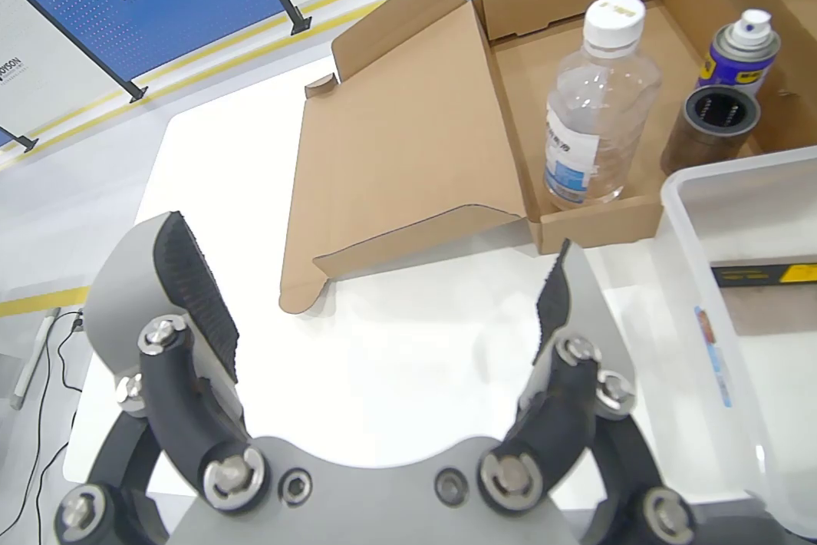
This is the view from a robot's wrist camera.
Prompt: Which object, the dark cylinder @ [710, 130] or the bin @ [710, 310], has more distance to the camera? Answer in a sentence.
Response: Of the dark cylinder @ [710, 130] and the bin @ [710, 310], the one sitting further away is the dark cylinder.

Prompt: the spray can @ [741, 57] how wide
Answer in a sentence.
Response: The real-world width of the spray can @ [741, 57] is close to 0.046 metres.

